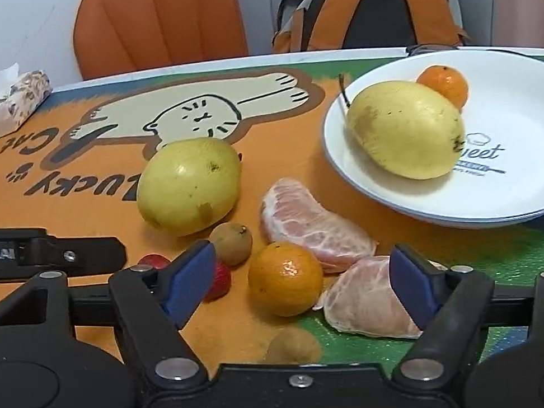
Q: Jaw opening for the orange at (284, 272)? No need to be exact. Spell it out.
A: four centimetres
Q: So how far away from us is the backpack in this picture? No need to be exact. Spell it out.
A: seventy centimetres
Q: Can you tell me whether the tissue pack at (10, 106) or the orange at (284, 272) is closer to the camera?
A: the orange
